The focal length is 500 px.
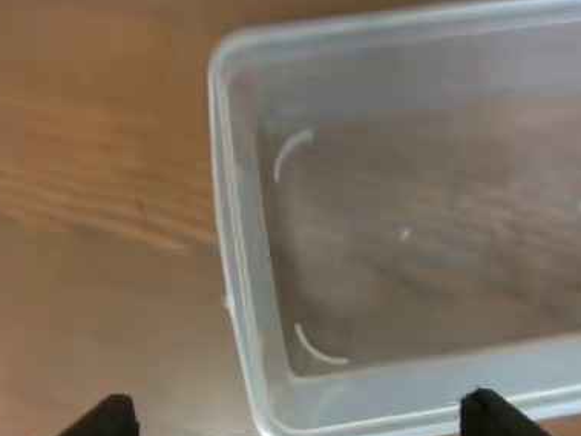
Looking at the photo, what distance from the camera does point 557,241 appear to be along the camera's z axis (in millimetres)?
306

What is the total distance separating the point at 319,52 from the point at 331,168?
95 mm

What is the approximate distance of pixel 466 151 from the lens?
31.4cm

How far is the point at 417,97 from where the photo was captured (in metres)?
0.320

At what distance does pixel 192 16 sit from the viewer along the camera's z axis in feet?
1.076

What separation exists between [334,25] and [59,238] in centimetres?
20.6

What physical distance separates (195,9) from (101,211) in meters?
0.141

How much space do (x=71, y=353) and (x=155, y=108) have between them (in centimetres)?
15.7

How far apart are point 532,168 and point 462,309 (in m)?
0.102

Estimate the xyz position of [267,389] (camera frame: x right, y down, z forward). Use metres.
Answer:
(-0.009, 0.070, 0.203)

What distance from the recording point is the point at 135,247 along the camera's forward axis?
0.308 m

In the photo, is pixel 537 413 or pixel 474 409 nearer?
pixel 474 409

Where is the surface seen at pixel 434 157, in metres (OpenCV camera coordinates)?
(0.092, -0.038, 0.314)

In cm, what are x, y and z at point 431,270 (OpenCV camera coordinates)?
(8.8, 3.3, 30.5)

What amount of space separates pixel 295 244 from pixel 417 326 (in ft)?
0.297

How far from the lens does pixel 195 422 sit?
294mm

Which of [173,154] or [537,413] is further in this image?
[173,154]

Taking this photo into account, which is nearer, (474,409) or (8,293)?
(474,409)

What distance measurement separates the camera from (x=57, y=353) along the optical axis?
30.0 cm

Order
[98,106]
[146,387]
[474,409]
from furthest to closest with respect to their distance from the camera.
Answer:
[98,106] → [146,387] → [474,409]

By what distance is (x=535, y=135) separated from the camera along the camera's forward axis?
315mm

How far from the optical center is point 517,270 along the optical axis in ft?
0.997

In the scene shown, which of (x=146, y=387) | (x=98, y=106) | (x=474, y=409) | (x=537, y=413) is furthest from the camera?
(x=98, y=106)
